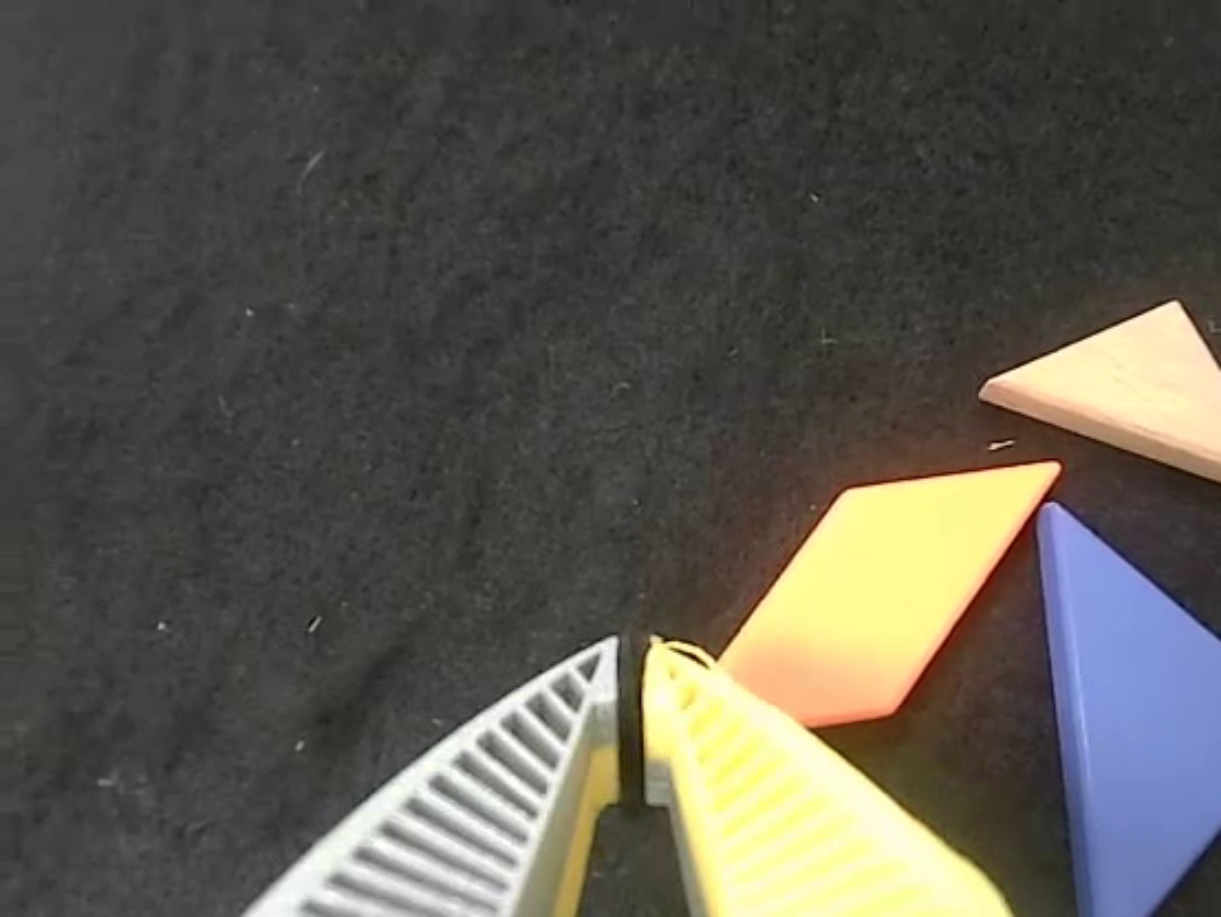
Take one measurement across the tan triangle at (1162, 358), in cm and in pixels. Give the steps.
True size ~ 2.5 cm
Opposite edges: (1130, 450), (1180, 307)
Apparent size = sqrt((1180 - 1130)**2 + (450 - 307)**2) = 151 px
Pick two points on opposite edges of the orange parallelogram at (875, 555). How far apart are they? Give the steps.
True size ~ 2.5 cm
Opposite edges: (822, 516), (960, 618)
Apparent size = sqrt((960 - 822)**2 + (618 - 516)**2) = 172 px
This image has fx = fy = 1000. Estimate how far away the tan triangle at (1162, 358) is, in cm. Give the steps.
Distance = focal length * true size / apparent size = 1000 * 2.5 / 151 = 16.6 cm
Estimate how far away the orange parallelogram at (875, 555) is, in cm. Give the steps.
Distance = focal length * true size / apparent size = 1000 * 2.5 / 172 = 14.5 cm
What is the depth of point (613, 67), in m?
0.186
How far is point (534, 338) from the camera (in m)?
0.173
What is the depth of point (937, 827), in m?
0.150
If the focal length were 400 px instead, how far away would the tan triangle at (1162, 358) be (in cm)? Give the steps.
Distance = focal length * true size / apparent size = 400 * 2.5 / 151 = 6.6 cm
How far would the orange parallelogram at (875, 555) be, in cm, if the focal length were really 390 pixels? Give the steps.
Distance = focal length * true size / apparent size = 390 * 2.5 / 172 = 5.7 cm
